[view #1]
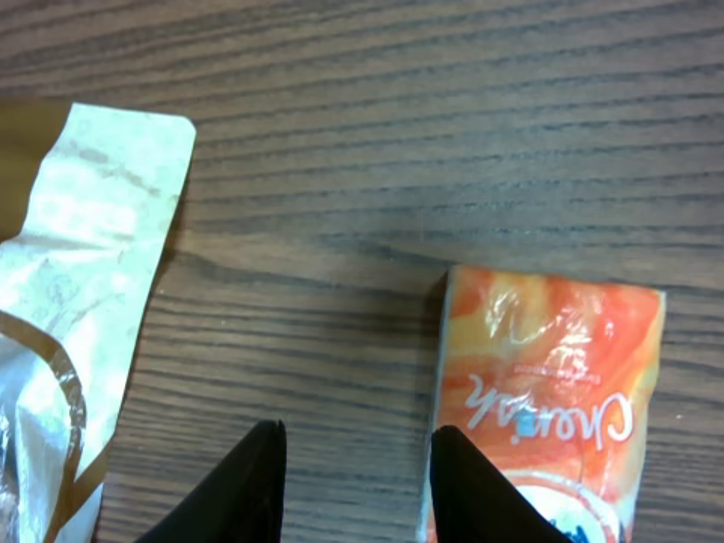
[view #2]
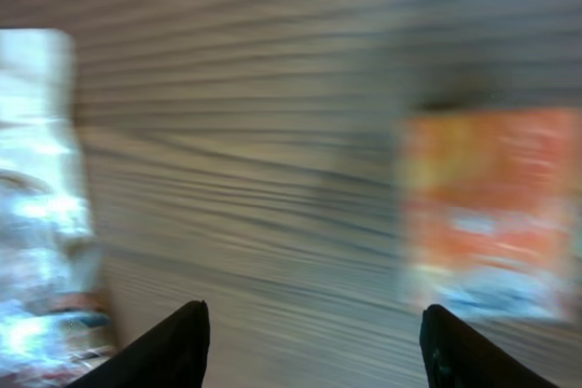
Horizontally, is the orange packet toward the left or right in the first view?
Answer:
right
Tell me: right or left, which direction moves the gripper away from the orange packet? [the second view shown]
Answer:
left
